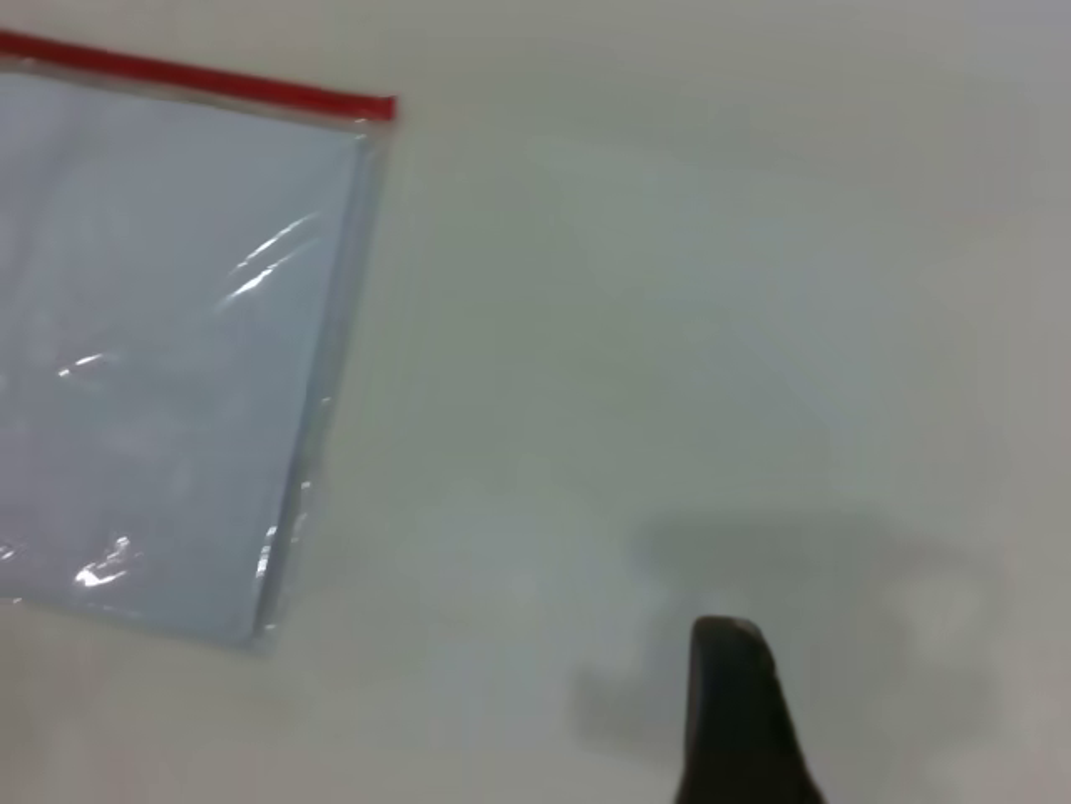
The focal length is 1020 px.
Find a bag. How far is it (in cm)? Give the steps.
Pixel: (168, 352)
Endpoints: (103, 616), (199, 67)
Size in the image = √((199 − 103)² + (616 − 67)²) = 557 px
Physical size ≈ 24.1 cm
Distance from the camera = focal length × physical size ÷ size in the image = 1020 × 24.1 ÷ 557 = 44.1 cm
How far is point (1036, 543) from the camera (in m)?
0.41
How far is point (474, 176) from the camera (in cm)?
44.3
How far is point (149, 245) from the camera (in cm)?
44.4
